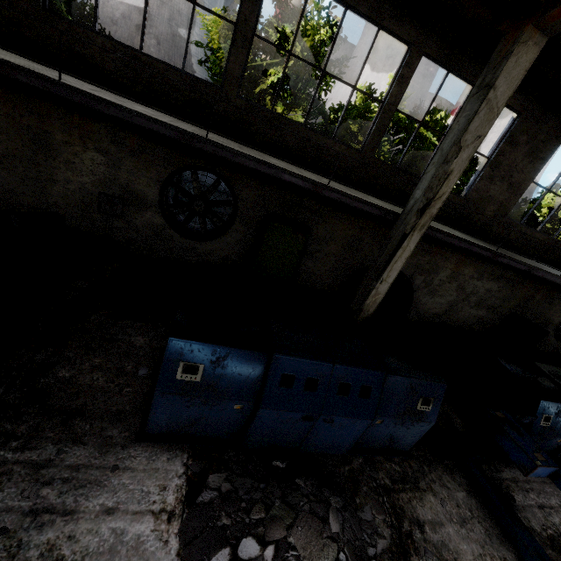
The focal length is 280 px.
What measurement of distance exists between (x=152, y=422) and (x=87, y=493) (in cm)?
100

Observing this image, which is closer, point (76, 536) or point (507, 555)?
point (76, 536)

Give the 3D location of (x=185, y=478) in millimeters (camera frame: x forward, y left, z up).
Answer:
(4039, 1369, -2846)

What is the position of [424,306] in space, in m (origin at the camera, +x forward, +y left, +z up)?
(11.51, -5.92, -1.06)

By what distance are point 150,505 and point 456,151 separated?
7703 millimetres

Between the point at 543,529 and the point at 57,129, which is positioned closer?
the point at 543,529

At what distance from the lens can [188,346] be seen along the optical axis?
12.9 feet

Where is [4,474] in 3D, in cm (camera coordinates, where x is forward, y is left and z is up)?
(339, 333, -235)

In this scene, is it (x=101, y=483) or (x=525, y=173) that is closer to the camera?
(x=101, y=483)

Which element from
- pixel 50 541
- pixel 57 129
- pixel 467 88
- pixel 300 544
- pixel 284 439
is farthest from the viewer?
pixel 467 88

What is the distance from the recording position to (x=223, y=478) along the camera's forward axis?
421cm

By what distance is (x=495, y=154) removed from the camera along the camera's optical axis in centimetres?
870

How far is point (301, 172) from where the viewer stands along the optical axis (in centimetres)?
631

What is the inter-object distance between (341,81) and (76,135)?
22.1 feet

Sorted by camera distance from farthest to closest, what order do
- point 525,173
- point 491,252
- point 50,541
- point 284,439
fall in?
point 525,173 → point 491,252 → point 284,439 → point 50,541

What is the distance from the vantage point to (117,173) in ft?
24.3

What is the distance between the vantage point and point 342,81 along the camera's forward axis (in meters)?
7.18

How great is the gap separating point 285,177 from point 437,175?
3.11 m

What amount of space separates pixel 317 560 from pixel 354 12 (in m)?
10.3

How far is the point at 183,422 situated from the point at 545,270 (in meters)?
10.2

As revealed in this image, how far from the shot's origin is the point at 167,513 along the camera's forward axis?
3.64m

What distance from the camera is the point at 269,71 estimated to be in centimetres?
1144

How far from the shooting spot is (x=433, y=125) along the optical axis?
17.2 meters
